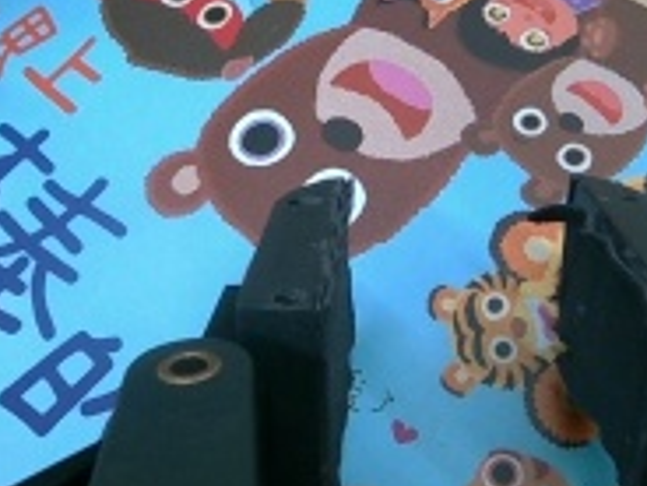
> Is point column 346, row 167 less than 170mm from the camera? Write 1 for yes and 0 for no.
1
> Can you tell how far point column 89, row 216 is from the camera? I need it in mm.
It's roughly 134mm from the lens.
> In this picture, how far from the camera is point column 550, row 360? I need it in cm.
I'd estimate 10.7cm.
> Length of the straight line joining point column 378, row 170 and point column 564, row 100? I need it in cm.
Best guess: 3.4cm.
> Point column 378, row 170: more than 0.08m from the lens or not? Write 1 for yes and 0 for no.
1
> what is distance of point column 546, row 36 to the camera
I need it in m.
Around 0.132m.
